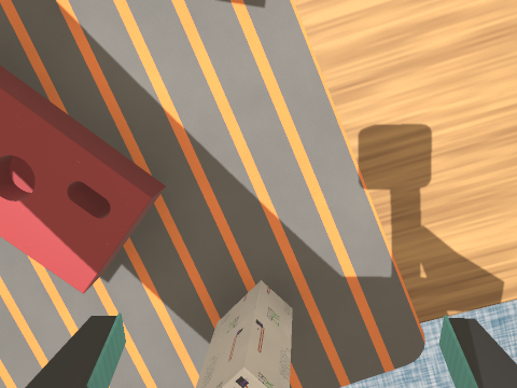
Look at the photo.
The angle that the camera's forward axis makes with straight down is 14 degrees.
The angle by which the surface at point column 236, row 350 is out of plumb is 0 degrees.
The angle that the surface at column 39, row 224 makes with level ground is 0 degrees.
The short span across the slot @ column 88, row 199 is 0.5 in.
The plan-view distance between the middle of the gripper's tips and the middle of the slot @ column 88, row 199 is 4.1 in.
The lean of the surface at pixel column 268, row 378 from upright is 0 degrees.
